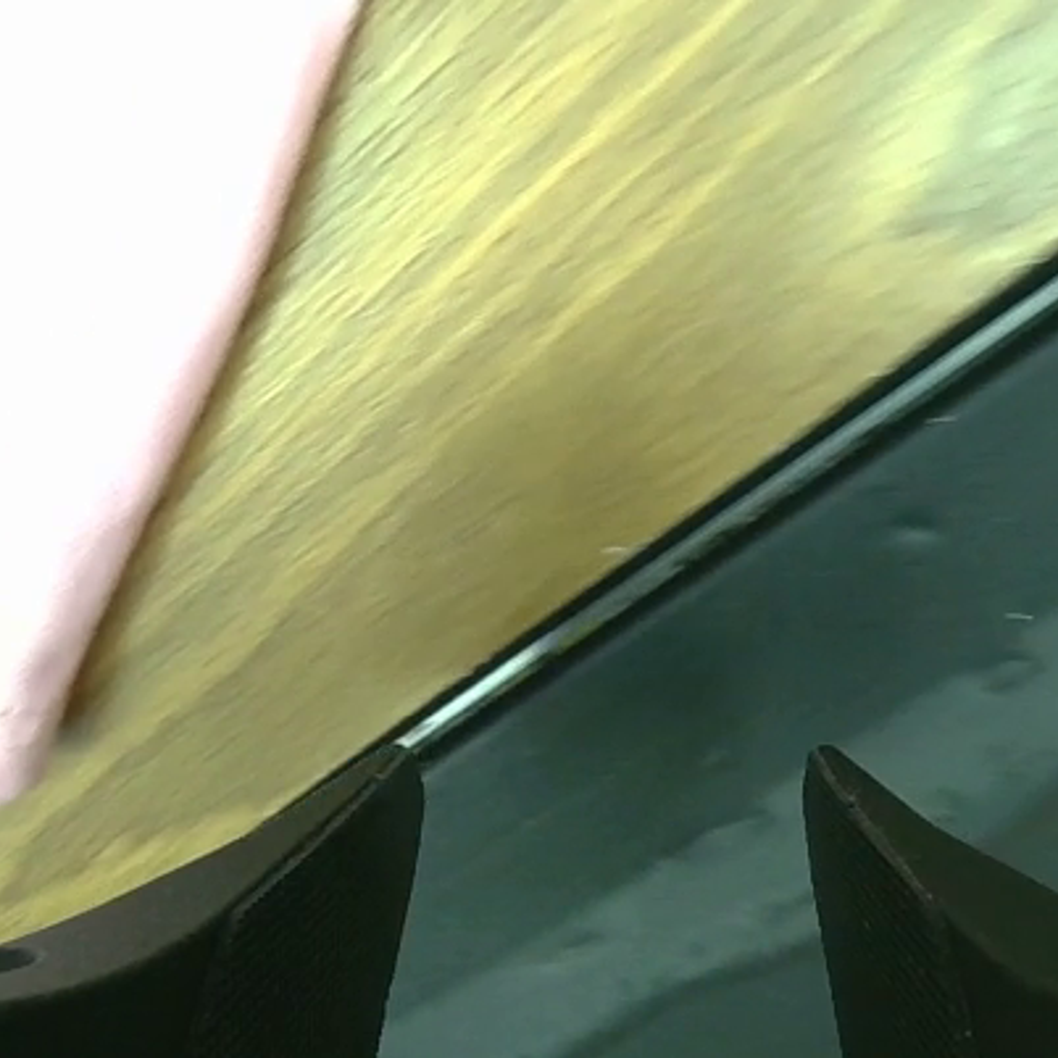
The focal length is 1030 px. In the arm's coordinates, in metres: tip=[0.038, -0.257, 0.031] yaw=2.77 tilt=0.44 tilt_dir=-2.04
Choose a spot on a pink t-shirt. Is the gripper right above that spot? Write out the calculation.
Pink t-shirt: at (43, 196)
Going straight down, the gripper lands at: (604, 697)
Offset right in the image: about -0.070 m
Offset up in the image: about 0.078 m
Image right, in the arm's axes = (cos(yaw), sin(yaw)) = (cos(2.77), sin(2.77)) = (-0.932, 0.363)
Image up, in the arm's axes = (-sin(yaw), cos(yaw)) = (-0.363, -0.932)
Move = offset right * image right + offset up * image up = -0.070 * (-0.932, 0.363) + 0.078 * (-0.363, -0.932) = (0.037, -0.098) m
New position = tip + move = (0.038, -0.257) + (0.037, -0.098) = (0.075, -0.355) m
Distance to move = sqrt(0.037^2 + (-0.098)^2) = 0.105 m
Lined up (within 0.02 m)? 0.105 >= 0.02, so no
